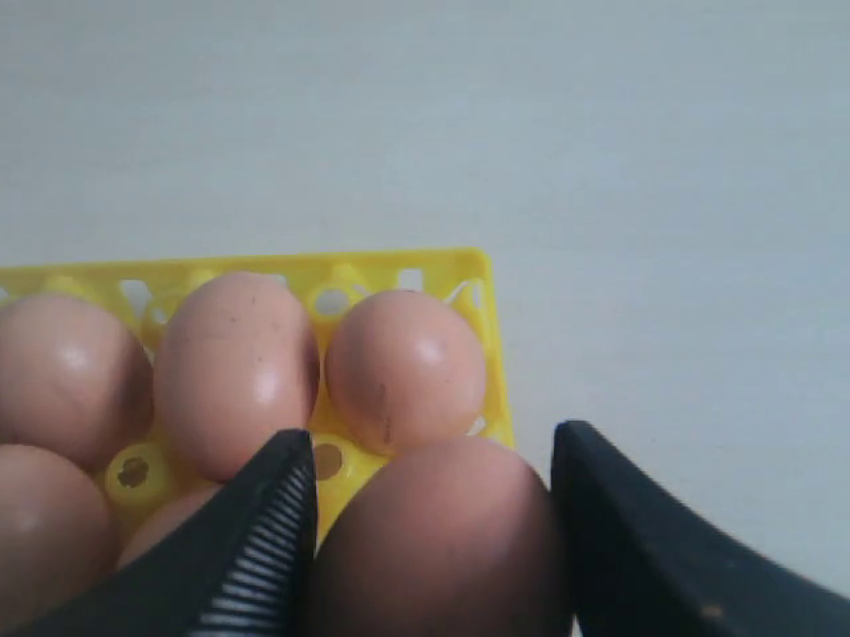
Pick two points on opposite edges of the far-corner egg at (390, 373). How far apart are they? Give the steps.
Real size ≈ 4.1 cm
Opposite edges: (328, 392), (481, 346)
Size in pixels = √((481 - 328)² + (392 - 346)²) = 160 px
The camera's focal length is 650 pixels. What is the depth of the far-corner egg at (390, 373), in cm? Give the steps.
Distance = focal length × real size / size in pixels = 650 × 4.1 / 160 = 16.7 cm
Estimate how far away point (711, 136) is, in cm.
29.0
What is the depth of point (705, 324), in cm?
24.1
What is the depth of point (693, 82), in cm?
30.7
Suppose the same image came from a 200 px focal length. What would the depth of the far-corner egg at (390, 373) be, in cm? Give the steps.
Distance = focal length × real size / size in pixels = 200 × 4.1 / 160 = 5.1 cm
